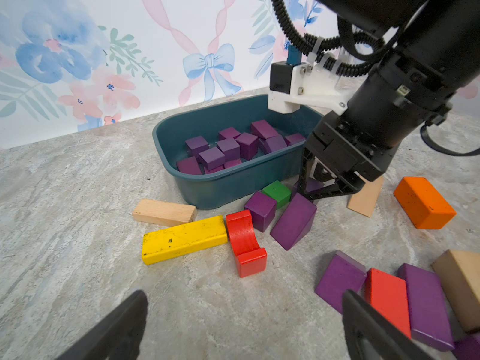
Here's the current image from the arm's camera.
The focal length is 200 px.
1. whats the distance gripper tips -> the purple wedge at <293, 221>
It's 5.6 inches.
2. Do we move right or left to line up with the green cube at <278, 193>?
That's right.
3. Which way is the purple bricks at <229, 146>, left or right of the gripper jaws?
Hmm, left.
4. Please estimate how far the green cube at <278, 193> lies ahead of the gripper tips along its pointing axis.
The green cube at <278, 193>: 6.7 inches.
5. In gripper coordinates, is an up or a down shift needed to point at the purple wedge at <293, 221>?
Move the gripper down.
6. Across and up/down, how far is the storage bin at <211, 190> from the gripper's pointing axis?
Shift 1.6 inches to the left and 1.0 inches down.
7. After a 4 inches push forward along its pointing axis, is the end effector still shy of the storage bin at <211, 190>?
yep
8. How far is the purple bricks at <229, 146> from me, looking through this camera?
It's about 12.3 inches away.
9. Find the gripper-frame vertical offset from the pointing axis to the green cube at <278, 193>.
For the arm to point straight at the green cube at <278, 193>, its up/down shift in the tool frame is 1.8 inches down.
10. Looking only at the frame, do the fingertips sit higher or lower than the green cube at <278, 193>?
The fingertips are lower in the frame.
